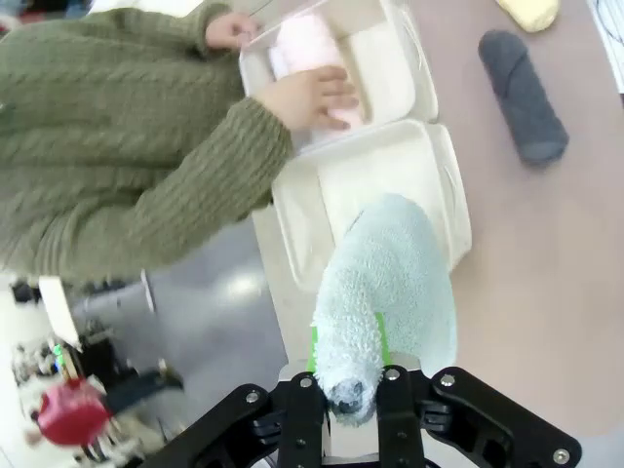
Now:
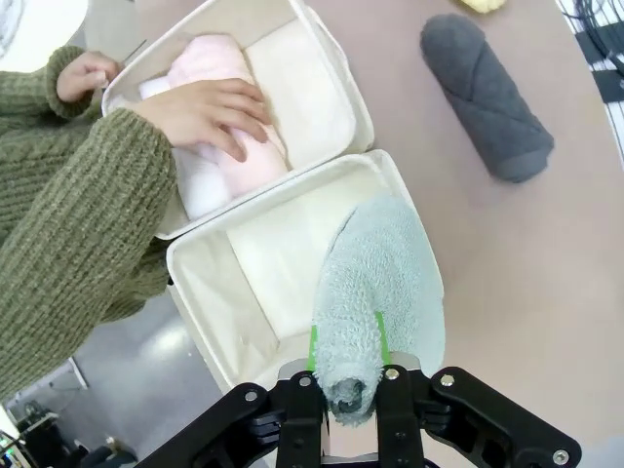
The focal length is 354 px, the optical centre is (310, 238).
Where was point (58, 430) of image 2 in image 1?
[114, 349]
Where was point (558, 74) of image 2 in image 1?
[588, 87]
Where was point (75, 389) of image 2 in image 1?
[141, 311]
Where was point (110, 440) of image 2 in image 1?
[162, 364]
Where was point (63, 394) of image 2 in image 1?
[128, 315]
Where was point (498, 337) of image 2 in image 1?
[511, 295]
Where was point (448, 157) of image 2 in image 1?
[490, 139]
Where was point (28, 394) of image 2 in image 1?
[95, 307]
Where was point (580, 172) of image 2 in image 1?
[597, 170]
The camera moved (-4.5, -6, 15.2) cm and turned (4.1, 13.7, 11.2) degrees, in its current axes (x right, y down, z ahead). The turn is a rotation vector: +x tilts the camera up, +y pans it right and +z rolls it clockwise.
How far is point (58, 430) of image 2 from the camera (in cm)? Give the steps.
Same point in image 1: (114, 349)
Lens distortion: too large to triangulate
Depth ≈ 305.2 cm
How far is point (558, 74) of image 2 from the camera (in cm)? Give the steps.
Same point in image 1: (588, 87)
Lens distortion: too large to triangulate
Depth ≈ 34.1 cm
